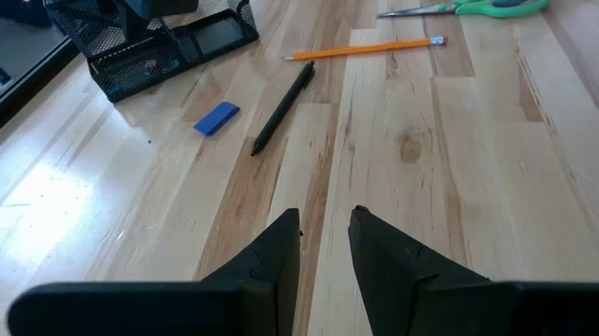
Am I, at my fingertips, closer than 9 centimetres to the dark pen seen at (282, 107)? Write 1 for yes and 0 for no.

0

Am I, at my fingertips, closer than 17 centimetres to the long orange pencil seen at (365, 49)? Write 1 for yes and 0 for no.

0

